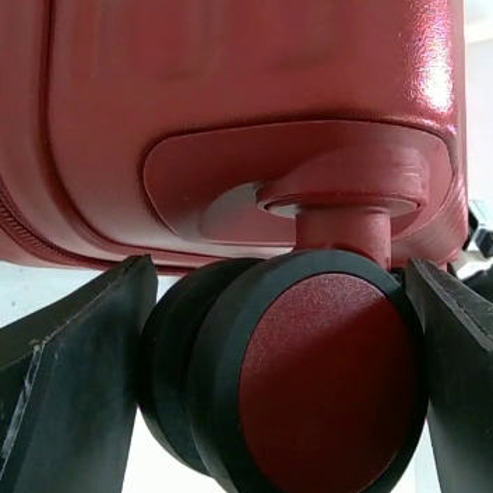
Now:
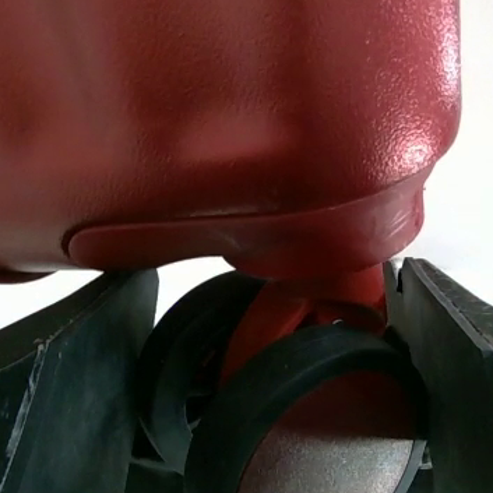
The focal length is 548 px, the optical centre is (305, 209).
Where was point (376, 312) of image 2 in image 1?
moved
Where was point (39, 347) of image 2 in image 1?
on the gripper
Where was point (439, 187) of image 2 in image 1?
hidden
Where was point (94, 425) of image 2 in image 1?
on the gripper
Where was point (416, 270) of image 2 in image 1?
on the gripper
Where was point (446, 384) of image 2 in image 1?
on the gripper
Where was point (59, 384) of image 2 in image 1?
on the gripper
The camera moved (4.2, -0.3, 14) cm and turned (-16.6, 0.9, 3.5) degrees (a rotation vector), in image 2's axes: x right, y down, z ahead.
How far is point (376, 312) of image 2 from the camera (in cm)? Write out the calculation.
Match in image 1: it moved, so can't triangulate
Estimated depth ≈ 12.5 cm
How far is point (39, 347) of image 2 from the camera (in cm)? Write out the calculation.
Match in image 1: it moves with the camera, so can't triangulate
Estimated depth ≈ 8.3 cm
